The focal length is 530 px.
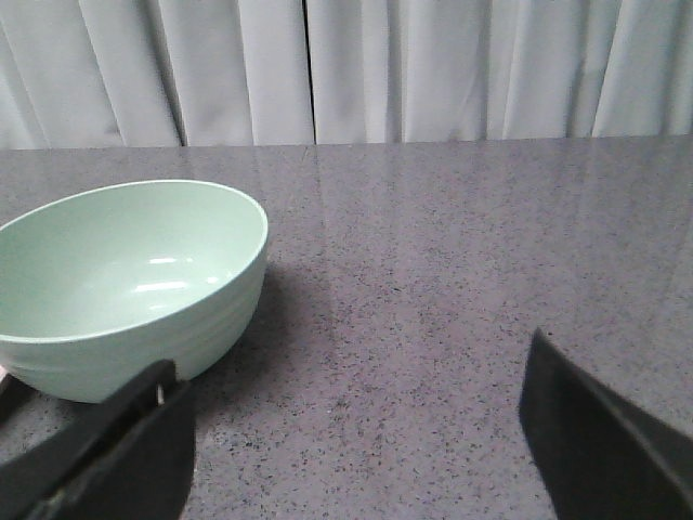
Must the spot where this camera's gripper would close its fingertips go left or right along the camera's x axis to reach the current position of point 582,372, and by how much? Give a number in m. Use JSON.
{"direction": "right", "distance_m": 0.042}

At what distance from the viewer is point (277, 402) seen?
0.36 metres

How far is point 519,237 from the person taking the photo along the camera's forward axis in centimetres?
52.7

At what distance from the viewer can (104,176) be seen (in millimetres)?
709

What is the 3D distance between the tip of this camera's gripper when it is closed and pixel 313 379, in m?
0.27

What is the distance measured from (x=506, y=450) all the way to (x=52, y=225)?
360 millimetres

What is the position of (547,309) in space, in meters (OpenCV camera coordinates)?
(0.164, 0.050, 0.431)

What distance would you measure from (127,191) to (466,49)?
46.7 centimetres

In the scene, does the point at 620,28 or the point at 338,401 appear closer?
the point at 338,401

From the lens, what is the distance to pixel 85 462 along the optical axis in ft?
0.25

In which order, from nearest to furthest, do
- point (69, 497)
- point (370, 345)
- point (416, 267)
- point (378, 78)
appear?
point (69, 497)
point (370, 345)
point (416, 267)
point (378, 78)

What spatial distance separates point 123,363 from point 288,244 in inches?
10.21

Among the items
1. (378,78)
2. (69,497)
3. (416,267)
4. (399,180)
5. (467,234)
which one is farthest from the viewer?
(378,78)

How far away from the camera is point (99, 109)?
2.519ft

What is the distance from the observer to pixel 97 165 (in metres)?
0.74

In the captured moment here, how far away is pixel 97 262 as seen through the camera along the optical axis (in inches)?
17.21

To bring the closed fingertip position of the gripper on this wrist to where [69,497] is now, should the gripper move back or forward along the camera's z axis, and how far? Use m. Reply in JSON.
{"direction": "back", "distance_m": 0.047}

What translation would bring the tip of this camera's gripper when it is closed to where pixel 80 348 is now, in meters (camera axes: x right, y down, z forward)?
(-0.139, 0.020, 0.161)

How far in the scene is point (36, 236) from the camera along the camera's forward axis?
40.3 centimetres

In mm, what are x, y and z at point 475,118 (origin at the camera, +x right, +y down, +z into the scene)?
(184, -179, 742)

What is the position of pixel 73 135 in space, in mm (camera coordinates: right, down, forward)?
(-398, -164, 792)

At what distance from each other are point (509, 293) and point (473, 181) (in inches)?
8.91

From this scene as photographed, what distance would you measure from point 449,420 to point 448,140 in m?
0.50

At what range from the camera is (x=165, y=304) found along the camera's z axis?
43.5 cm
